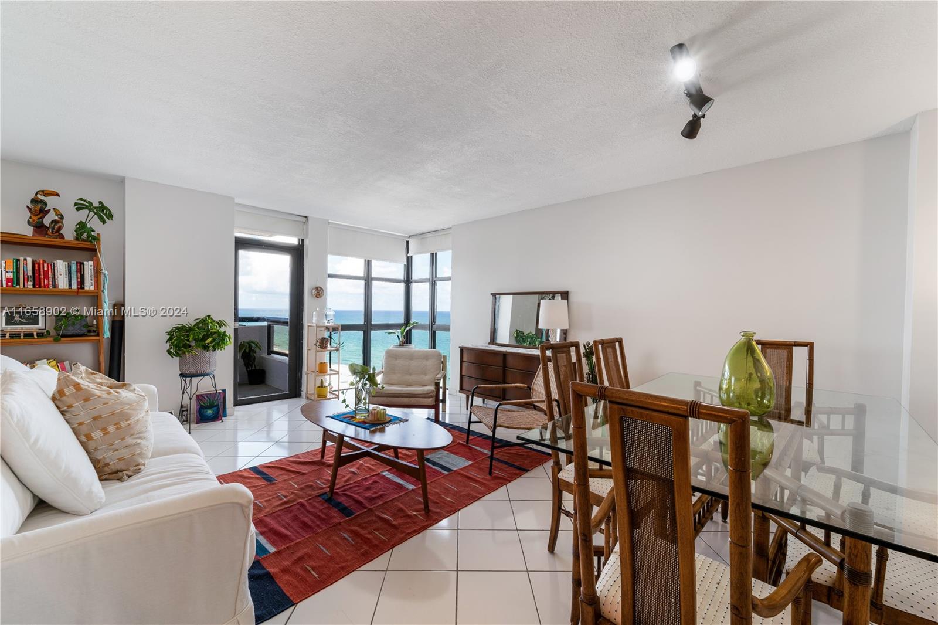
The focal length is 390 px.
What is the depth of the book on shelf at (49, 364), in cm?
335.0
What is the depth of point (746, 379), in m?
1.77
